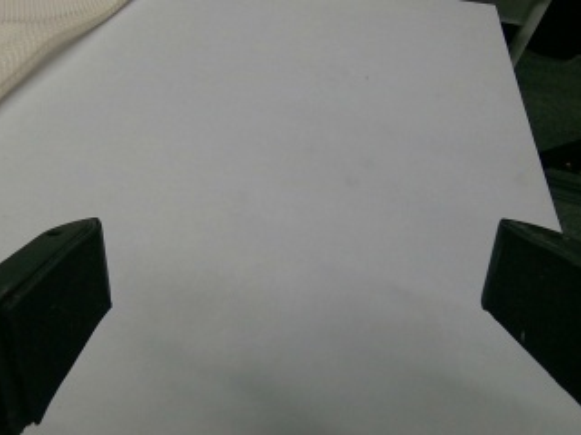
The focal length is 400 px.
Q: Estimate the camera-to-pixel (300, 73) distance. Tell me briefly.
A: 28.7cm.
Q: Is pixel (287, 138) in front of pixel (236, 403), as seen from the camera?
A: No.
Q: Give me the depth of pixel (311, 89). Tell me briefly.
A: Around 27.4cm.
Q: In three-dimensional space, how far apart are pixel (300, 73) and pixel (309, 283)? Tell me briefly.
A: ~17.4cm
